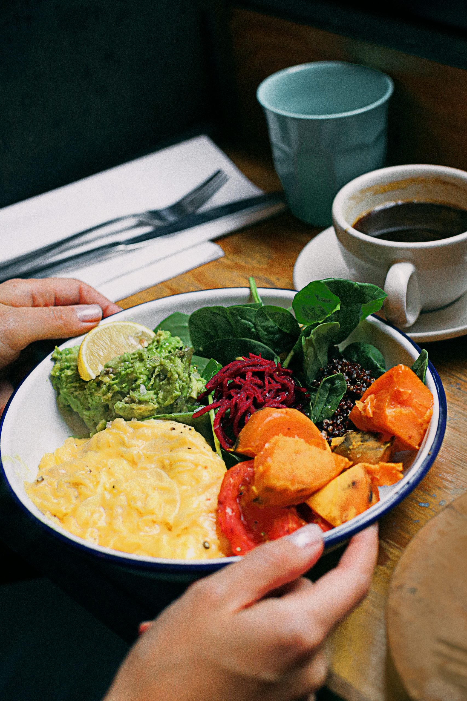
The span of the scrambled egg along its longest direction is ninety-three millimetres.
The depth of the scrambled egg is four hundred forty-nine millimetres.
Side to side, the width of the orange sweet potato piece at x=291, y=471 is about forty-four millimetres.
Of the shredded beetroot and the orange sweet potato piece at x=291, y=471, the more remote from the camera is the shredded beetroot.
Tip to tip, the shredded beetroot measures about fifty-seven millimetres.
